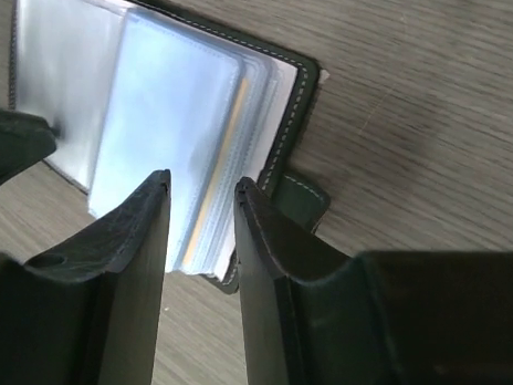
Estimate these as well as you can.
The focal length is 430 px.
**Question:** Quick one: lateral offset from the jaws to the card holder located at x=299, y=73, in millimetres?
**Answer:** Right by 33 mm.

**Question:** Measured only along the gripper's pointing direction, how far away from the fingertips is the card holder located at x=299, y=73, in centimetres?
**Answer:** Approximately 2.7 cm.

